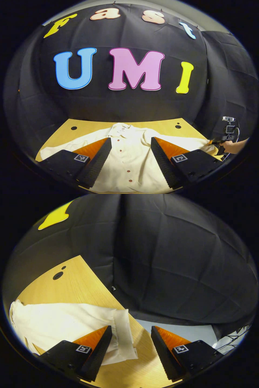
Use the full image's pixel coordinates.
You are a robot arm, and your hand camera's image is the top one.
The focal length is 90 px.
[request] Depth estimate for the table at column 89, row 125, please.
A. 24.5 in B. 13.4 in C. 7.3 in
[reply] A.
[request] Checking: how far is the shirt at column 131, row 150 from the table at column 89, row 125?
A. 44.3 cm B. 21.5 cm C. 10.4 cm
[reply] A.
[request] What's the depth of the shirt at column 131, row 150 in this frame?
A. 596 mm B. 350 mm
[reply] B.
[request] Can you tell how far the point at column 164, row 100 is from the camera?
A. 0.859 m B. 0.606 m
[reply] B.
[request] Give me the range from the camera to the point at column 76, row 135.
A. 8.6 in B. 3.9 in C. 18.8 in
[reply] C.
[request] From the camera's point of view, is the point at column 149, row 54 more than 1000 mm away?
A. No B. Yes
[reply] A.
